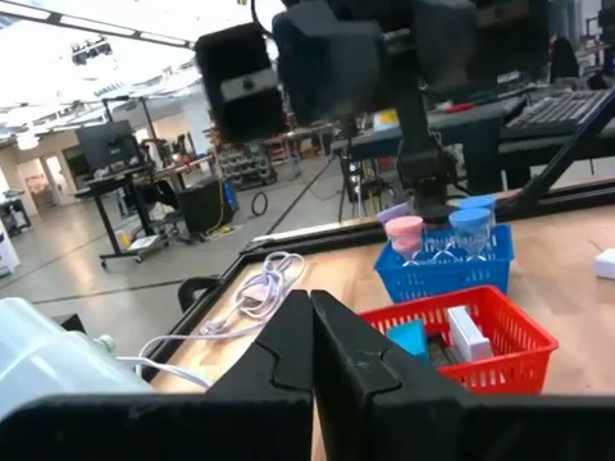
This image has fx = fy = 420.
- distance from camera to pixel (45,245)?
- Its depth is about 502.3 centimetres.
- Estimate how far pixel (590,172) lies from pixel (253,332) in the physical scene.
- That's roughly 74.4 centimetres.
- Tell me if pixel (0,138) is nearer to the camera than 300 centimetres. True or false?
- False.
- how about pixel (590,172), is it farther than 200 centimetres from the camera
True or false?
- False.
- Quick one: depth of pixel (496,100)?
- The depth is 111.3 centimetres.
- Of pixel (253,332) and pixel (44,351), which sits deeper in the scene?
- It would be pixel (253,332).
